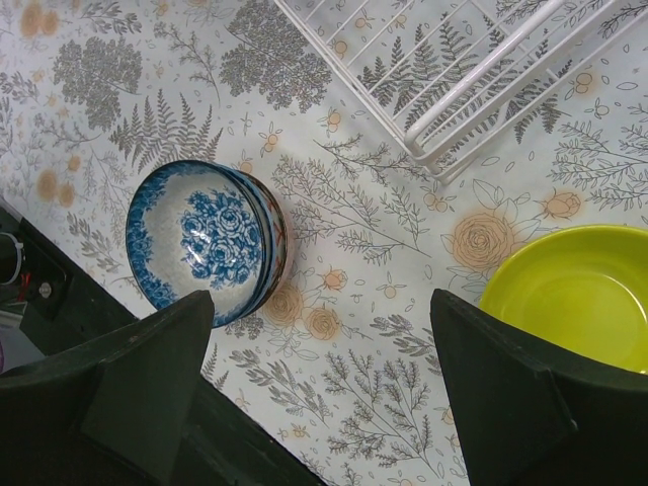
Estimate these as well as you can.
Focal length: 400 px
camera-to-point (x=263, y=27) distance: 0.36 m
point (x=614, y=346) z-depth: 0.22 m
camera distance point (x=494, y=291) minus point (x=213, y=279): -0.11 m
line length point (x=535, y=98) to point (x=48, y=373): 0.31 m
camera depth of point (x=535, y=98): 0.27 m
